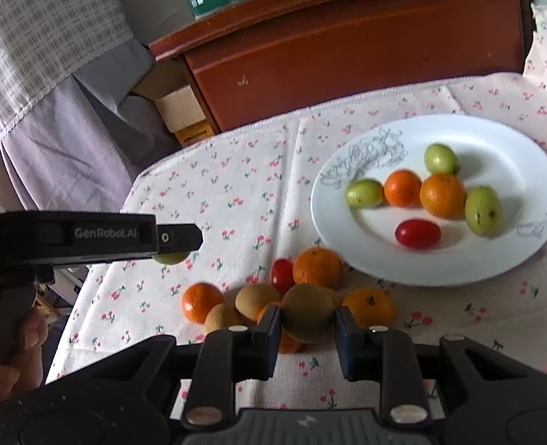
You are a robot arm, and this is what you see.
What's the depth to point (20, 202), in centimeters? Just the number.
66.8

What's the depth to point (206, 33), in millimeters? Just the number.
369

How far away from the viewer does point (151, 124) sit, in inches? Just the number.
24.3

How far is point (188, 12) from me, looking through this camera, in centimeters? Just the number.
73.3

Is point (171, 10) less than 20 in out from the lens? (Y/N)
N

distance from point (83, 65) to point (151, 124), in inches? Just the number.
7.2

